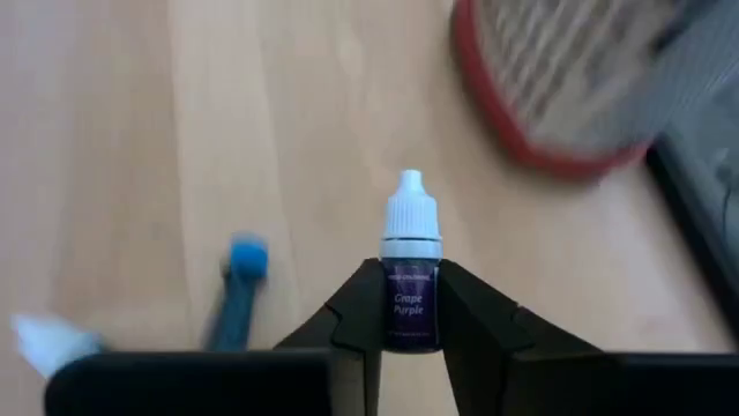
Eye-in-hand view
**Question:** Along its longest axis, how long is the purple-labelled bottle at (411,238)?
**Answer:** about 1.9 inches

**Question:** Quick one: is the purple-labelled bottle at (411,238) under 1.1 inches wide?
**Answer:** yes

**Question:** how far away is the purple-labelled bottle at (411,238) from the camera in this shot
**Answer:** about 3.7 inches

